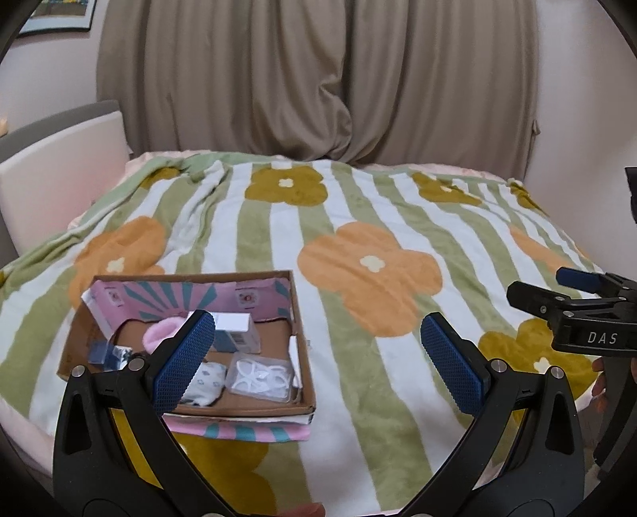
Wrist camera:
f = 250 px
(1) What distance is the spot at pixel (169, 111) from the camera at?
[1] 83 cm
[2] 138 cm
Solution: [1]
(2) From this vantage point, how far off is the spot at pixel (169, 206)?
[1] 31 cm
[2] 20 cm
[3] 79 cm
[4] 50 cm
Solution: [4]
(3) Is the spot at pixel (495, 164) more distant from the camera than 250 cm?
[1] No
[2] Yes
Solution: [1]
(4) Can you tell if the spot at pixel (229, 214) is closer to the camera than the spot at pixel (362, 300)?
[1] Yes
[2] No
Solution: [2]
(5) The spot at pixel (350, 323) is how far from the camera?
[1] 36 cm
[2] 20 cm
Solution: [1]
